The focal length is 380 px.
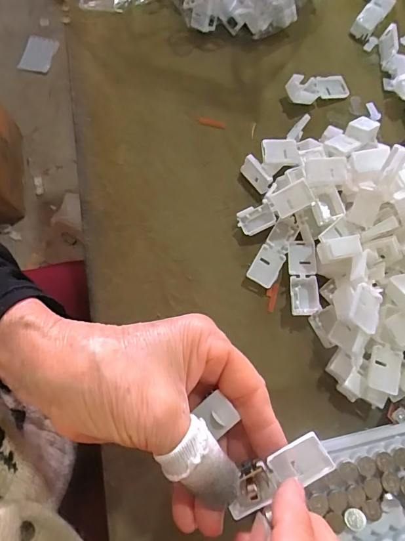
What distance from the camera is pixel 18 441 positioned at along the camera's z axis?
259 mm

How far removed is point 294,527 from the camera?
0.147 meters

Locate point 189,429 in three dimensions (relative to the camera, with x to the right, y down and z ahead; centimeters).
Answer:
(-0.6, 7.2, 17.3)

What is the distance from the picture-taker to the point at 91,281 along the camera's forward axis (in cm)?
27.5

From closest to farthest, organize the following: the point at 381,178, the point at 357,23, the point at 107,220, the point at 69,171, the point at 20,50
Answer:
the point at 381,178
the point at 107,220
the point at 357,23
the point at 69,171
the point at 20,50

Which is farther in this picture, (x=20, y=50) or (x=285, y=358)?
(x=20, y=50)

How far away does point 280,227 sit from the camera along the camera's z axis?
0.965 ft

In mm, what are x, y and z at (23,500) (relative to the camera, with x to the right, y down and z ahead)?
(-115, 148, 245)

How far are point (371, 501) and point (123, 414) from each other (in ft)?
0.530

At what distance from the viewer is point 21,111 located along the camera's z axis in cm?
113.0

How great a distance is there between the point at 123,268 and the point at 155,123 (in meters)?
0.127

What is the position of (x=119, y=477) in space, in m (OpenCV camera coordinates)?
(-0.053, 0.133, 0.244)

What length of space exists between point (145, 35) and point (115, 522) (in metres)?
0.385

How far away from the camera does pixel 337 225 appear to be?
26.8cm

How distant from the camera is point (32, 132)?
114.3 cm

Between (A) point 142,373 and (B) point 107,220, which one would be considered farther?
(B) point 107,220

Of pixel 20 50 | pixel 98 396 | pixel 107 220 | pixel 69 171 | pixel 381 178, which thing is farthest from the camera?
pixel 20 50

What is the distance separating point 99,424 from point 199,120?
0.819 feet

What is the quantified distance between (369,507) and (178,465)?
0.428 feet

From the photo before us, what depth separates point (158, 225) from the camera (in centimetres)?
29.1

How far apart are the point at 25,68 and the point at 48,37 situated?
144 mm

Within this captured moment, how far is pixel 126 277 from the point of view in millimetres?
278

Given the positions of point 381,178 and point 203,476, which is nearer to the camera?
point 203,476
